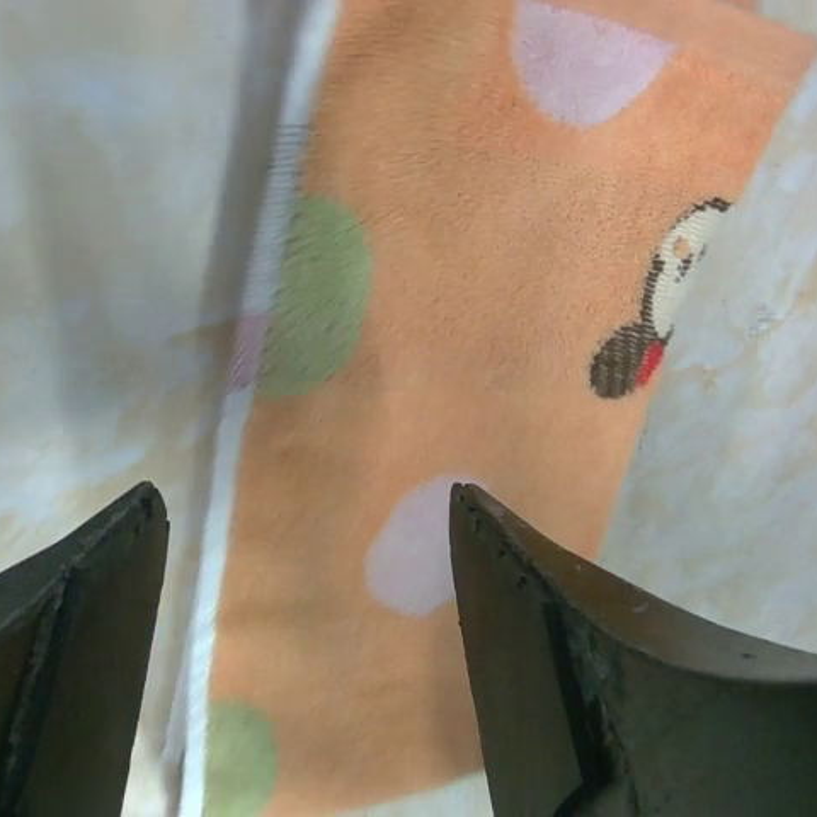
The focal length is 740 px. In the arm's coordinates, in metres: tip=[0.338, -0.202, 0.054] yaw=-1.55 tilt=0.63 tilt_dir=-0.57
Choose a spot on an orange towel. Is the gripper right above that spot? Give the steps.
Orange towel: at (537, 137)
Going straight down, the gripper lands at: (254, 444)
Offset right in the image ≈ 0.066 m
Offset up in the image ≈ 0.071 m
Image right, in the arm's axes = (cos(yaw), sin(yaw)) = (cos(-1.55), sin(-1.55)) = (0.021, -1.000)
Image up, in the arm's axes = (-sin(yaw), cos(yaw)) = (1.000, 0.021)
Move = offset right × image right + offset up × image up = 0.066 × (0.021, -1.000) + 0.071 × (1.000, 0.021) = (0.072, -0.065) m
New position = tip + move = (0.338, -0.202) + (0.072, -0.065) = (0.410, -0.267) m
Distance to move = √(0.072² + (-0.065)²) = 0.097 m
Lined up (within 0.02 m)? 0.097 ≥ 0.02, so no
